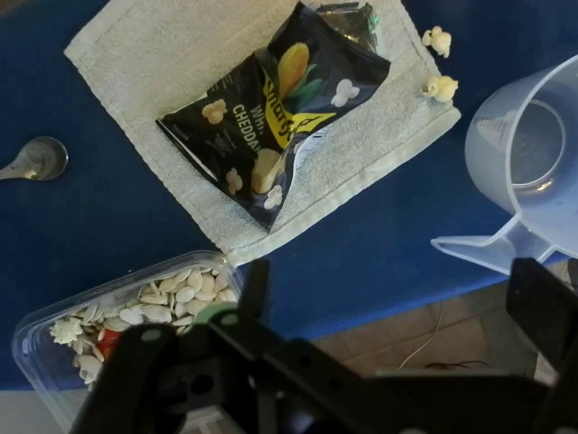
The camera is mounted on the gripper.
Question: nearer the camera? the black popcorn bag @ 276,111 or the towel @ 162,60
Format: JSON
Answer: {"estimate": "black popcorn bag"}

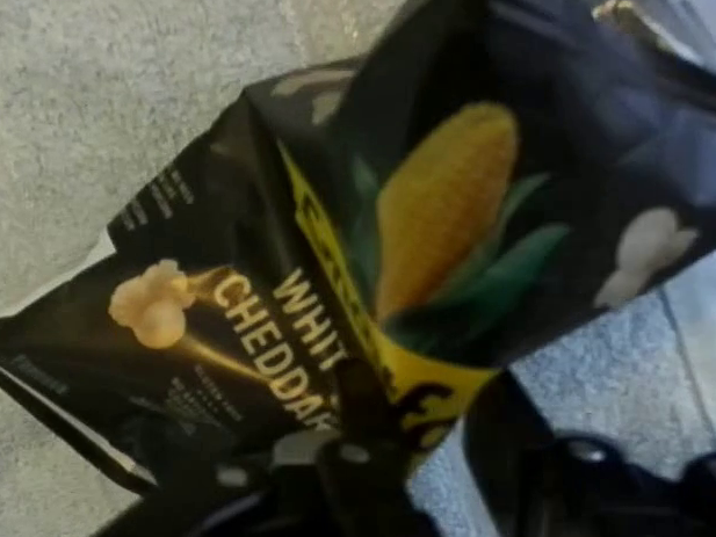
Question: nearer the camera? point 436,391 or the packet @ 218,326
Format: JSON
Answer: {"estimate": "point 436,391"}

